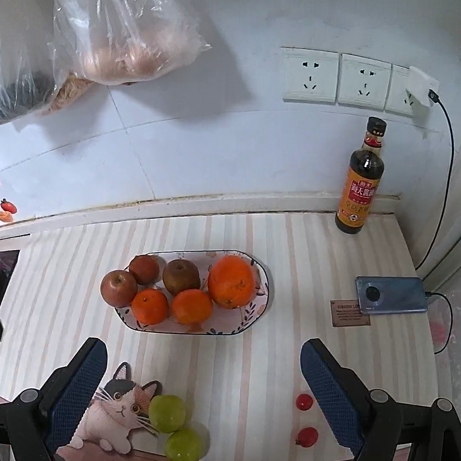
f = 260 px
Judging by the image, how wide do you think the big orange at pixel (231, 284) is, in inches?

2.9 in

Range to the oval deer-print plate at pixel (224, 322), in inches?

16.7 in

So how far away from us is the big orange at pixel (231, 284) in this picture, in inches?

15.3 in

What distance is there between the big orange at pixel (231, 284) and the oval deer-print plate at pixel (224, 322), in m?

0.075 m

